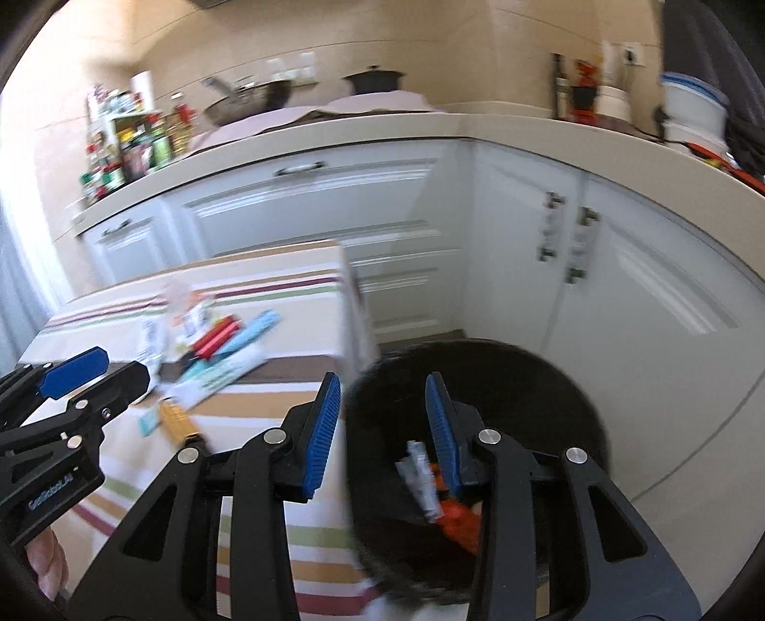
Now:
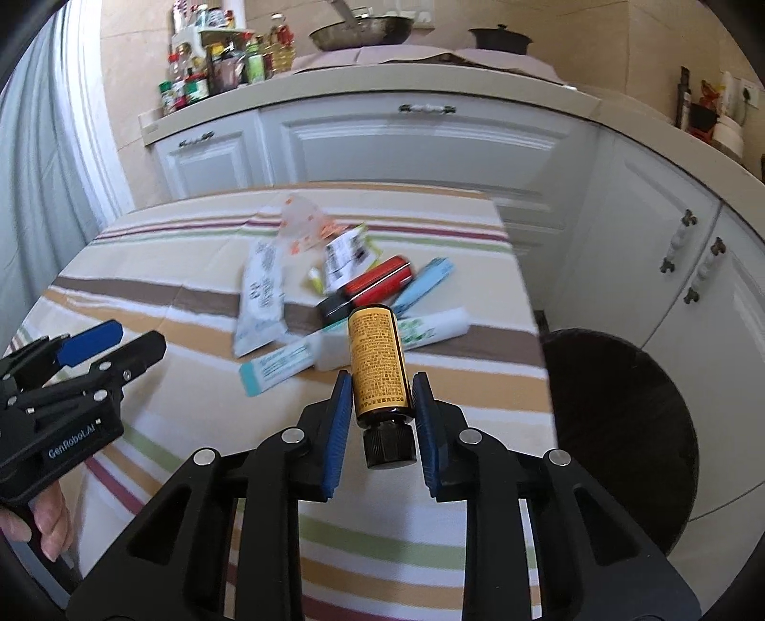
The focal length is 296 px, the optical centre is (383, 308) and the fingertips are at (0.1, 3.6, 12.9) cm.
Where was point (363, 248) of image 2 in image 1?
[206, 314]
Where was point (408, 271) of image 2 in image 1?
[237, 326]
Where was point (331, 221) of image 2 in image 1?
[198, 295]
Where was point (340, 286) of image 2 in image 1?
[189, 346]
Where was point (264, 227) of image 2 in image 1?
[160, 306]
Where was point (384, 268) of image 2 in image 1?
[218, 327]
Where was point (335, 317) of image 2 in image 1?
[185, 368]
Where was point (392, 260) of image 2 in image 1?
[224, 320]
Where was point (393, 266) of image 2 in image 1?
[225, 324]
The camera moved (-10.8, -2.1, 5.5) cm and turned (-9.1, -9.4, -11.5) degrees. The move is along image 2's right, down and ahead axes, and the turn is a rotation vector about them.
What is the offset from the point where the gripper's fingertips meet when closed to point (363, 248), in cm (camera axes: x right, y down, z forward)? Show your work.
Same point in image 1: (206, 314)
Lens distortion: too large to triangulate
Depth by eye ≈ 21.4 cm
Right of the camera = (x - centre x) * depth / focal length = (363 - 383) * 21.4 / 296 = -1.4 cm
Down from the camera = (y - centre y) * depth / focal length = (248 - 308) * 21.4 / 296 = -4.3 cm
From the fingertips = (right, down, depth) - fingertips = (-1.4, -4.3, 21.4) - (0.1, 3.6, 12.9) = (-1.5, -7.9, 8.5) cm
Would the fingertips close on that exact spot? no
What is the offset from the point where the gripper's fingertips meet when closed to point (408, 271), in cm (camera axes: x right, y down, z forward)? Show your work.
Same point in image 1: (237, 326)
Lens distortion: too large to triangulate
Depth by eye ≈ 20.5 cm
Right of the camera = (x - centre x) * depth / focal length = (408 - 383) * 20.5 / 296 = 1.7 cm
Down from the camera = (y - centre y) * depth / focal length = (271 - 308) * 20.5 / 296 = -2.6 cm
From the fingertips = (right, down, depth) - fingertips = (1.7, -2.6, 20.5) - (0.1, 3.6, 12.9) = (1.6, -6.2, 7.6) cm
Would the fingertips close on that exact spot? no
